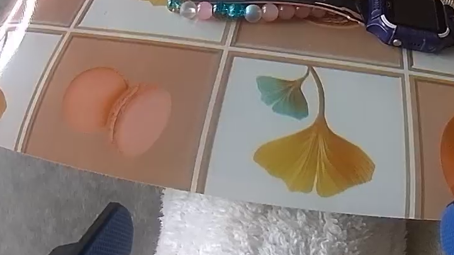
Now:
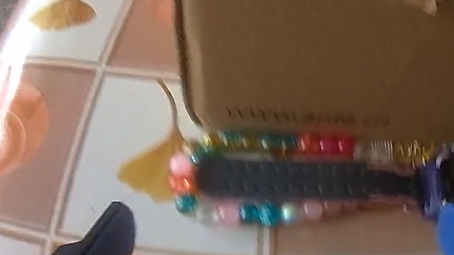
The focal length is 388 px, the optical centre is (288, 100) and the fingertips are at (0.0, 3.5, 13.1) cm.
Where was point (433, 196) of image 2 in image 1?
[374, 10]
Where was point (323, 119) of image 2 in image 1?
out of view
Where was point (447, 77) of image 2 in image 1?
out of view
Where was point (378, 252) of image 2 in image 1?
[323, 51]
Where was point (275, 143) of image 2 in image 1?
out of view
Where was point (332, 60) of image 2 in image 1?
out of view
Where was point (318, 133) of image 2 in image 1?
out of view
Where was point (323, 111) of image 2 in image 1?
out of view
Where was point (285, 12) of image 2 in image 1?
out of view
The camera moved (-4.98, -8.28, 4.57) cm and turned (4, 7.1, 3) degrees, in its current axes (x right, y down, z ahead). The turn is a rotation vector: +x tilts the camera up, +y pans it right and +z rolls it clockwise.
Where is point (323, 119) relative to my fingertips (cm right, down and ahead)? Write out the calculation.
Match in image 1: out of view, so can't triangulate
Depth ≈ 18.1 cm
Right of the camera = (x - centre x) × depth / focal length = (323 - 288) × 18.1 / 388 = 1.6 cm
Down from the camera = (y - centre y) × depth / focal length = (119 - 100) × 18.1 / 388 = 0.9 cm
Offset = (right, down, depth) - fingertips = (1.6, 0.9, 18.1) - (0.0, 3.5, 13.1) = (1.6, -2.6, 5.0) cm
Between the fingers? no
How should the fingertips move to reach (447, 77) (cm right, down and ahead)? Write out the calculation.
Match in image 1: out of view, so can't triangulate
Depth ≈ 15.5 cm
Right of the camera ≈ 6.8 cm
Down from the camera ≈ -1.0 cm
Offset = (right, down, depth) - fingertips = (6.8, -1.0, 15.5) - (0.0, 3.5, 13.1) = (6.8, -4.5, 2.4) cm
Between the fingers? no
